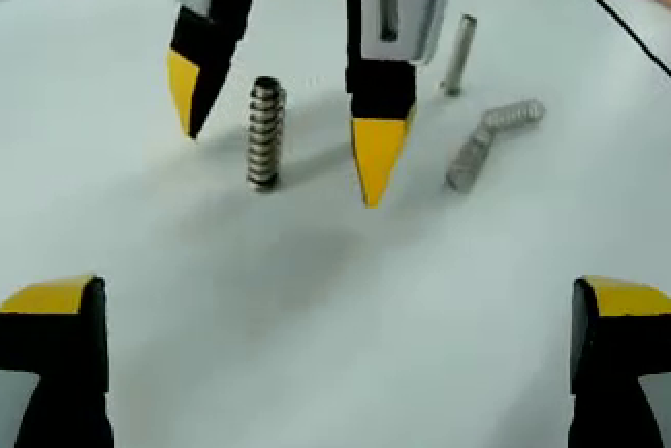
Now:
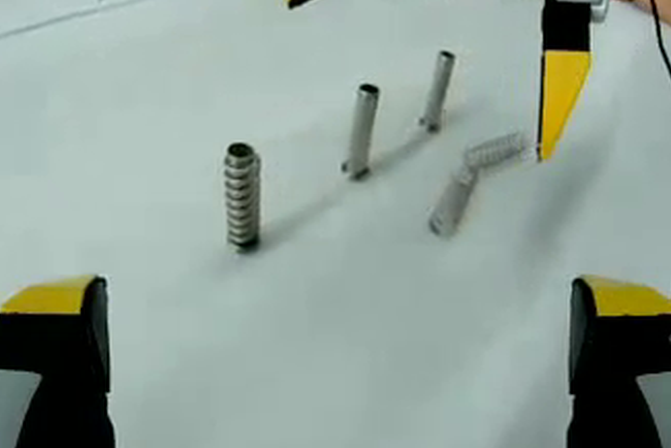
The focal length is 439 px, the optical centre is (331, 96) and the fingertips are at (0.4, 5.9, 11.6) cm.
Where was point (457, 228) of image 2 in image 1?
[473, 186]
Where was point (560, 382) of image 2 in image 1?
[563, 378]
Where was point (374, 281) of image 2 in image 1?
[391, 229]
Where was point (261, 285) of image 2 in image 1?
[278, 226]
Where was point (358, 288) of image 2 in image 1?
[374, 234]
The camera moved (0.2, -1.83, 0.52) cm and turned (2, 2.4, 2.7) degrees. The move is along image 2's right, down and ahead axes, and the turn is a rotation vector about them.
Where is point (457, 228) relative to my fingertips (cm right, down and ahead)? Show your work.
In image 1: (473, 186)
Lens distortion: too large to triangulate
Estimated depth ≈ 22.1 cm
Right of the camera ≈ 6.8 cm
Down from the camera ≈ 7.1 cm
Offset = (right, down, depth) - fingertips = (6.8, 7.1, 22.1) - (0.4, 5.9, 11.6) = (6.4, 1.2, 10.5) cm
Between the fingers? no
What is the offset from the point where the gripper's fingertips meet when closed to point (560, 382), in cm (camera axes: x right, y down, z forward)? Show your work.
In image 1: (563, 378)
Lens distortion: too large to triangulate
Estimated depth ≈ 14.0 cm
Right of the camera ≈ 9.9 cm
Down from the camera ≈ 12.4 cm
Offset = (right, down, depth) - fingertips = (9.9, 12.4, 14.0) - (0.4, 5.9, 11.6) = (9.5, 6.5, 2.4) cm
Between the fingers? no
